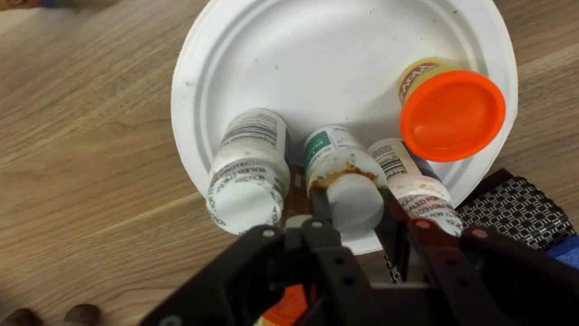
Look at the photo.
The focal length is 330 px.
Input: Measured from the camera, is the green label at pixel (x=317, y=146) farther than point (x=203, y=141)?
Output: nope
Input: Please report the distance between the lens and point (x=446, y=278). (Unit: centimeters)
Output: 9
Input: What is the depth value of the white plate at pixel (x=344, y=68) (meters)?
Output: 0.22
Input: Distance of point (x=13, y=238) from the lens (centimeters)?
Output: 29
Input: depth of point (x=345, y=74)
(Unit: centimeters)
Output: 22
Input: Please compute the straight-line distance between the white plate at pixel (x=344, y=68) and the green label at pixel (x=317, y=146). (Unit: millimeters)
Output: 59
